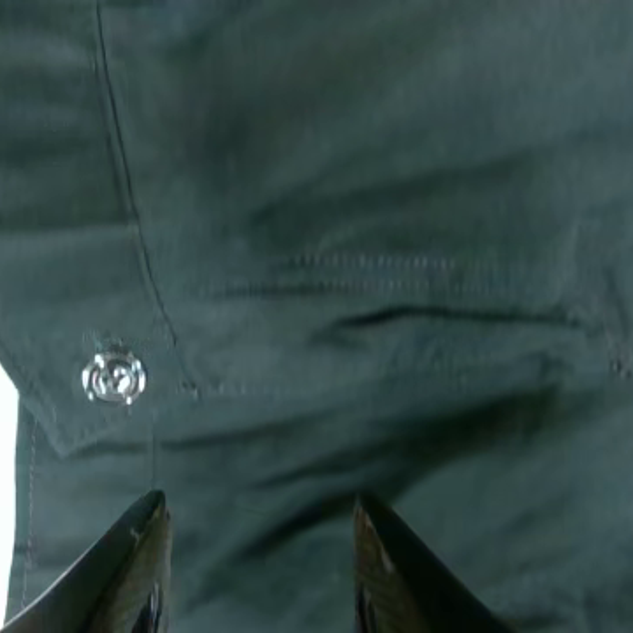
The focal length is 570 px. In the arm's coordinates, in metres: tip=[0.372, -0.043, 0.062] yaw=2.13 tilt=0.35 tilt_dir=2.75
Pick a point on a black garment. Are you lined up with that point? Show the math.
Black garment: at (442, 264)
Spot straight below the gripper: (187, 366)
Offset right in the picture ≈ 0.082 m
Offset up in the picture ≈ 0.028 m
Picture right, in the arm's axes = (cos(yaw), sin(yaw)) = (cos(2.13), sin(2.13)) = (-0.531, 0.848)
Picture up, in the arm's axes = (-sin(yaw), cos(yaw)) = (-0.848, -0.531)
Move = offset right × picture right + offset up × picture up = 0.082 × (-0.531, 0.848) + 0.028 × (-0.848, -0.531) = (-0.067, 0.055) m
Goal = tip + move = (0.372, -0.043) + (-0.067, 0.055) = (0.305, 0.012) m
Distance to move = √((-0.067)² + 0.055²) = 0.087 m
Lined up (within 0.02 m)? 0.087 ≥ 0.02, so no
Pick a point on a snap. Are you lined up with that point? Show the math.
Snap: at (116, 377)
Spot straight below the gripper: (187, 366)
Offset right in the picture ≈ -0.019 m
Offset up in the picture ≈ -0.001 m
Picture right, in the arm's axes = (cos(yaw), sin(yaw)) = (cos(2.13), sin(2.13)) = (-0.531, 0.848)
Picture up, in the arm's axes = (-sin(yaw), cos(yaw)) = (-0.848, -0.531)
Move = offset right × picture right + offset up × picture up = -0.019 × (-0.531, 0.848) + (-0.001) × (-0.848, -0.531) = (0.011, -0.016) m
Goal = tip + move = (0.372, -0.043) + (0.011, -0.016) = (0.383, -0.059) m
Distance to move = √(0.011² + (-0.016)²) = 0.019 m
Lined up (within 0.02 m)? 0.019 < 0.02, so yes
